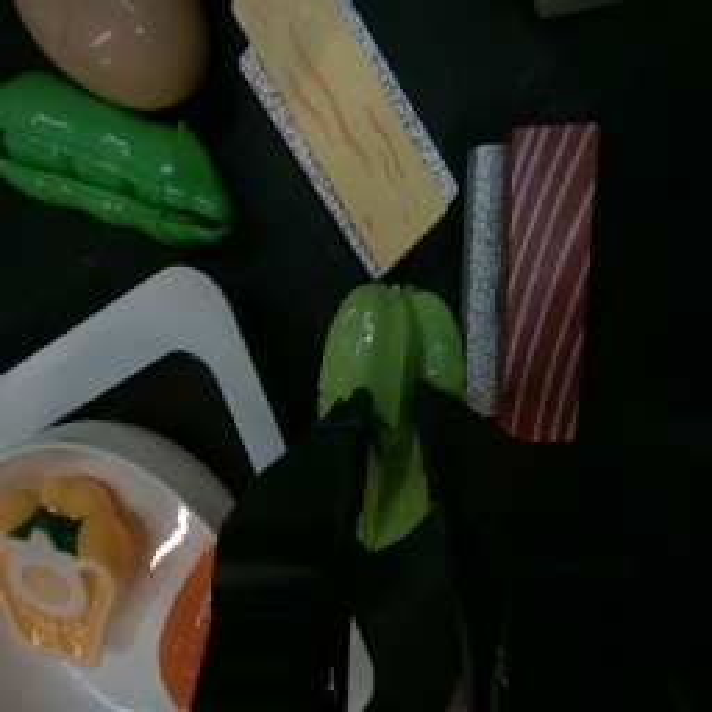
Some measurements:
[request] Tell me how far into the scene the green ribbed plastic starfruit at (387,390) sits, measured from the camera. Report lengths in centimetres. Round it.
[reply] ~14 centimetres.
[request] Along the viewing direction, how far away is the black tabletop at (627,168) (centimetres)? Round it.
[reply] ~15 centimetres.
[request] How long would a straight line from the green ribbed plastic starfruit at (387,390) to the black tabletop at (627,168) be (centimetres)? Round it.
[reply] ~11 centimetres.
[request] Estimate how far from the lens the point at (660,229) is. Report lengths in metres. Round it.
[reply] ~0.16 metres.
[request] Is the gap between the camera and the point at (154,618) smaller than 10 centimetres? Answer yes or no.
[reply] No.
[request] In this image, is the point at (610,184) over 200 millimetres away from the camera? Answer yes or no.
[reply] No.
